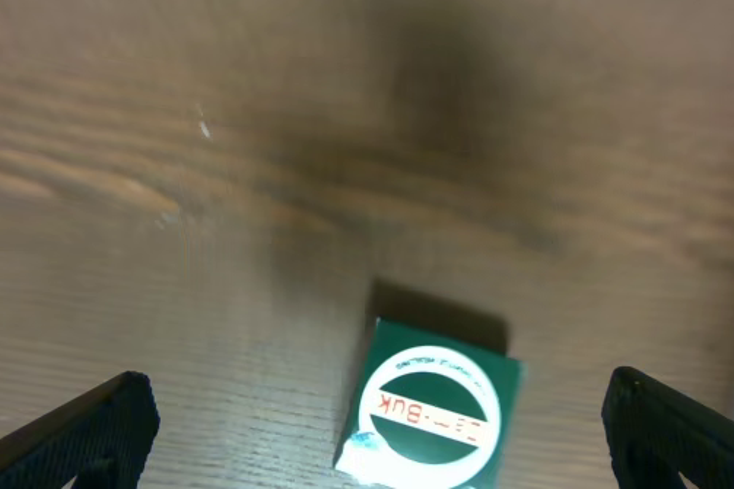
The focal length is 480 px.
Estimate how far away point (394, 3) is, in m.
0.239
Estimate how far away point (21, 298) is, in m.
0.216
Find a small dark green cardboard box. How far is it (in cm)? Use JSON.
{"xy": [425, 435], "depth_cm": 18.7}
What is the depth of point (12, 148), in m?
0.225
